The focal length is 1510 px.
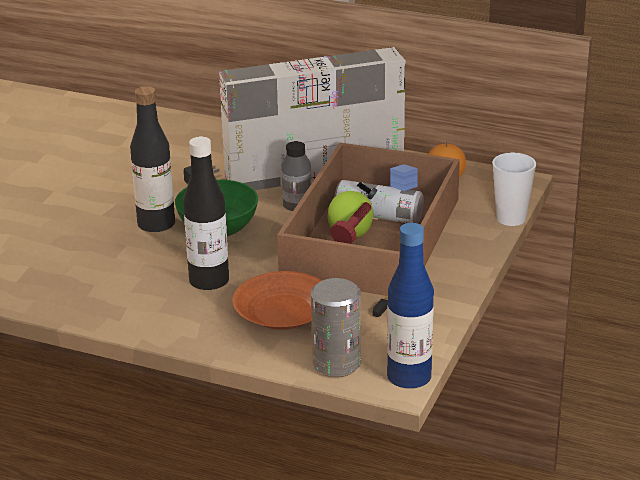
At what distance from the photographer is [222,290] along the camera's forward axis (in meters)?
2.223

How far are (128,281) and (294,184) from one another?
12.56 inches

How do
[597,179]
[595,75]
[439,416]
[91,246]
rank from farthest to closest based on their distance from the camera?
[595,75], [597,179], [439,416], [91,246]

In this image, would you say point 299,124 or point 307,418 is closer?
point 299,124

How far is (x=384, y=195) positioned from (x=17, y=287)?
0.577 metres

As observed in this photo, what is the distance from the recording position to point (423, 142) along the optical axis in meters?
2.751

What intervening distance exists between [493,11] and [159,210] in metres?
1.880

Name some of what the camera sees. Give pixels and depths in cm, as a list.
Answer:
- bolt [348, 227]: 222.7 cm
- cup [513, 187]: 231.9 cm

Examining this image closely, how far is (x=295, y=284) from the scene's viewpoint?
220.8 centimetres

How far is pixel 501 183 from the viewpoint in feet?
7.626

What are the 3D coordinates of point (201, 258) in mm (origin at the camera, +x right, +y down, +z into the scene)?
(-172, 27, 2196)

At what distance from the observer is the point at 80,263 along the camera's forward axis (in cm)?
229.2

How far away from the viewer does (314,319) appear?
6.571ft

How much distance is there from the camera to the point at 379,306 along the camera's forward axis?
215.6 centimetres

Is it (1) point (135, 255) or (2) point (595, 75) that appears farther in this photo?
(2) point (595, 75)

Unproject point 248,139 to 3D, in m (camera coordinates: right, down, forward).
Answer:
(-0.115, -0.161, 2.421)

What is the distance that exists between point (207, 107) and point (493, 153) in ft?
1.866

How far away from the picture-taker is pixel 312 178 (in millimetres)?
2492
